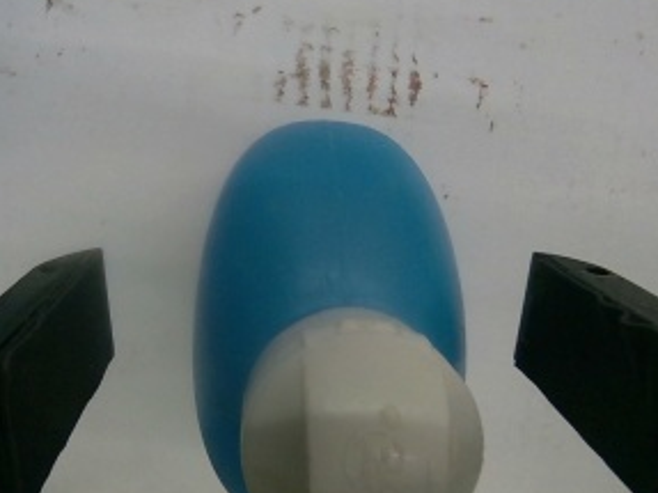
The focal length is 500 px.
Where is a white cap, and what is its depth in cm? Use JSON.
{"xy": [363, 418], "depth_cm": 5.9}
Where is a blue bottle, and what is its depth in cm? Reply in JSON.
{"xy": [329, 264], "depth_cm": 8.1}
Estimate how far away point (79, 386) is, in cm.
8.5
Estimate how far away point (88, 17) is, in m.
0.239
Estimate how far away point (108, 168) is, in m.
0.246
